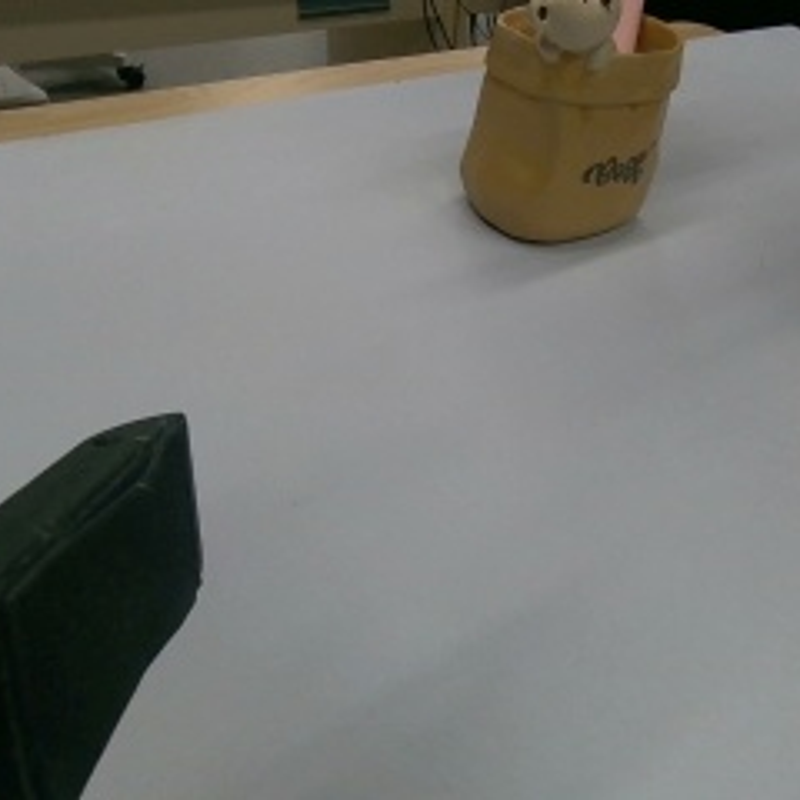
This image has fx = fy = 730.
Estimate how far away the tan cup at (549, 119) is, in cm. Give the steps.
Physical size ~ 7.4 cm
Endpoints: (479, 102), (654, 145)
Apparent size = sqrt((654 - 479)**2 + (145 - 102)**2) = 180 px
Depth = focal length * physical size / apparent size = 730 * 7.4 / 180 = 30.0 cm
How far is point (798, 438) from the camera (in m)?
0.23
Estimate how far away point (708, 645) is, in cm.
17.4
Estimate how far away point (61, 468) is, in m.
0.07
